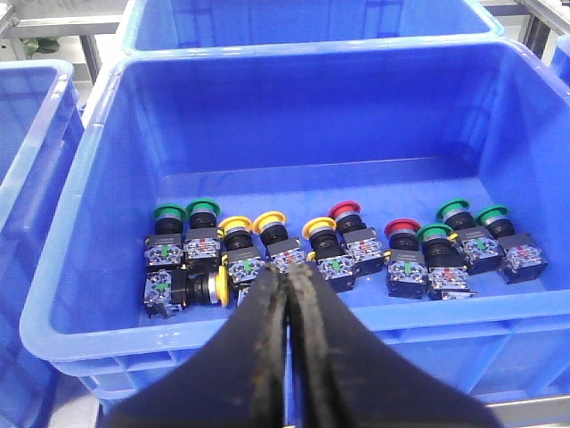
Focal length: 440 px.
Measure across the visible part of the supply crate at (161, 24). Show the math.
Real size ≈ 42.8 cm
Edge pixels: (127, 26), (493, 17)
Size in the image = √((493 - 127)² + (26 - 17)²) = 366 px
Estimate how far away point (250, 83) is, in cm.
47.3
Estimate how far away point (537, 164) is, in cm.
43.4
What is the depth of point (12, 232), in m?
0.311
